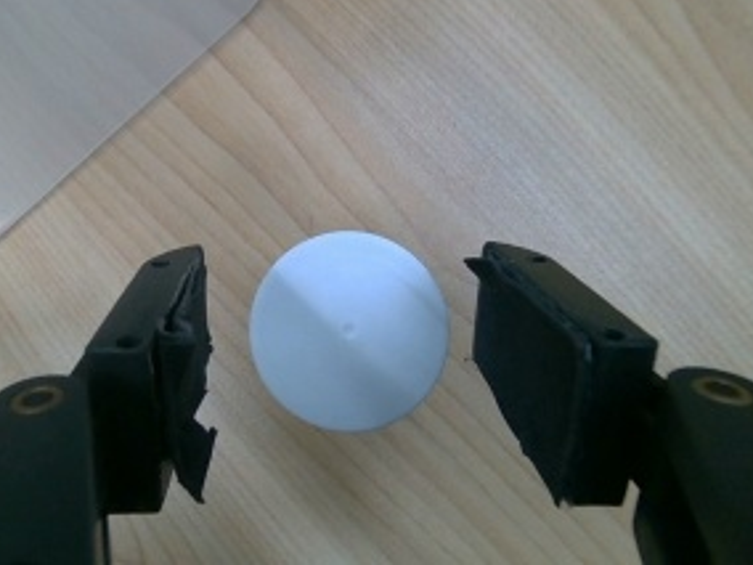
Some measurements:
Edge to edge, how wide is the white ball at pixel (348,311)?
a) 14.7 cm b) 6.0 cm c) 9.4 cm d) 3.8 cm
d)

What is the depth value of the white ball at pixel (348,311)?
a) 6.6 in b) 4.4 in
b)

